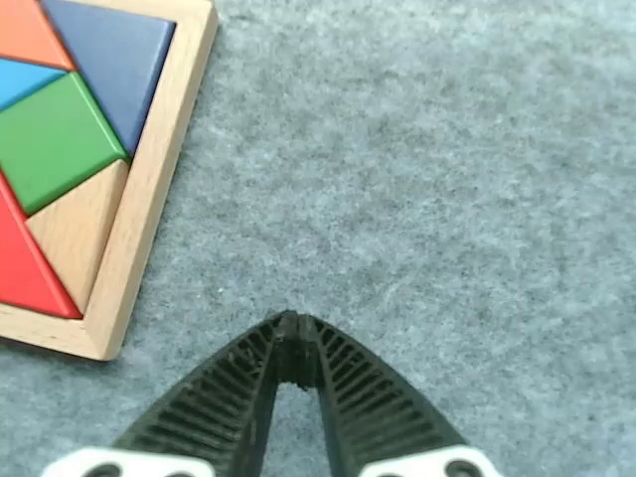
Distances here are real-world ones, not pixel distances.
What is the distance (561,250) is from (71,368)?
0.155 meters

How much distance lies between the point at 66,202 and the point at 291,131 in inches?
2.90

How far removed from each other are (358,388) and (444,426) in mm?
20

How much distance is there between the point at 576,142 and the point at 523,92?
24 mm

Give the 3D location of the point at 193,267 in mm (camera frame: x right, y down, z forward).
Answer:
(-43, 9, 142)

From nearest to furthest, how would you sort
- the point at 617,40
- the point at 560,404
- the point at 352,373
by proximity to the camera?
1. the point at 352,373
2. the point at 560,404
3. the point at 617,40

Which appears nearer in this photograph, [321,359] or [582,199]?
[321,359]

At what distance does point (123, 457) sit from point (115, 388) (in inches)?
2.88

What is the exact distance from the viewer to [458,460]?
0.240ft

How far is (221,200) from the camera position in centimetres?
14.6

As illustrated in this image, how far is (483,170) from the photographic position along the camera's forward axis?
5.73 inches

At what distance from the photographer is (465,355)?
135 millimetres

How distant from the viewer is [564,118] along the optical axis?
14.9cm

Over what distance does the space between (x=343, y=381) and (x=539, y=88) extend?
118 mm

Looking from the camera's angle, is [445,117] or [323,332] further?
[445,117]

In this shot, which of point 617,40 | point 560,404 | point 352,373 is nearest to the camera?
point 352,373

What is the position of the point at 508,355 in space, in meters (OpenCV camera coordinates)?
(0.054, 0.035, 0.135)

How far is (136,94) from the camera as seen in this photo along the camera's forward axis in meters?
0.144

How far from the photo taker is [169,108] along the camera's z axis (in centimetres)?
14.3

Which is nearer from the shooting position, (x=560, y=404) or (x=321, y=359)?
(x=321, y=359)

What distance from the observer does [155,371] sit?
0.136 m

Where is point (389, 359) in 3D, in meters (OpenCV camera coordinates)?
(0.018, 0.036, 0.136)

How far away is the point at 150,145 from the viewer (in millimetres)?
140
